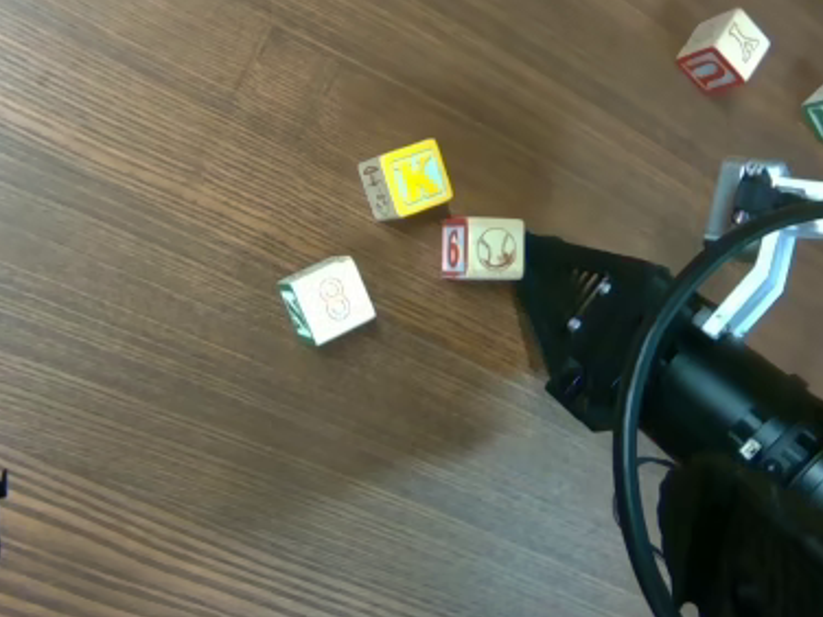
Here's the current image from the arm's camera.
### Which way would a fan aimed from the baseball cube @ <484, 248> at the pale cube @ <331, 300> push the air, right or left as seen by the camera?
left

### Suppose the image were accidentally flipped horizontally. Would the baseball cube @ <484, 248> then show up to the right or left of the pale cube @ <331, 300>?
left

